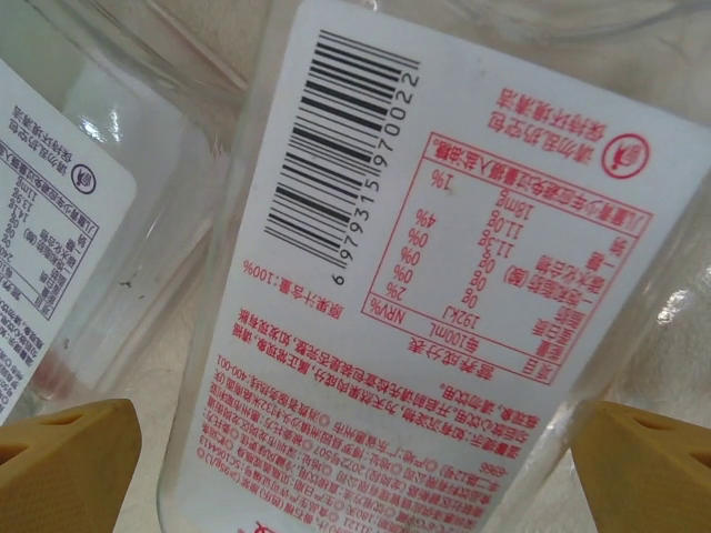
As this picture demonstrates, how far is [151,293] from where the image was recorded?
12.8 cm

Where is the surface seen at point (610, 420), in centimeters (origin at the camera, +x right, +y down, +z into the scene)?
(4.8, 2.9, 8.1)

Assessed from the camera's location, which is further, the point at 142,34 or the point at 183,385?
the point at 183,385

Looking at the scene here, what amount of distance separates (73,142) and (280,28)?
0.170 ft

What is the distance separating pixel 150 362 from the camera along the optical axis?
0.135 meters

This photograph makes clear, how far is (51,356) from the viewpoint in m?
0.145

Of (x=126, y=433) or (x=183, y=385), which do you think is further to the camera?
(x=183, y=385)

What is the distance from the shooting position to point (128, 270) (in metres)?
0.082

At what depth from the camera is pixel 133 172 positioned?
2.80 inches

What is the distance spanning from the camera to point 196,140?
0.074 meters

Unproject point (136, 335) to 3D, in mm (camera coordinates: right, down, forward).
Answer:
(-67, 22, 134)

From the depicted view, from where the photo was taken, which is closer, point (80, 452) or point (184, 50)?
point (80, 452)

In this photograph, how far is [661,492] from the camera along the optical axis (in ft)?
0.223

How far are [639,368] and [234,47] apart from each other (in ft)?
0.393

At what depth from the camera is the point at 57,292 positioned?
8.3 cm

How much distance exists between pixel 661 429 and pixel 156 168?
98 millimetres

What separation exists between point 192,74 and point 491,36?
70 millimetres
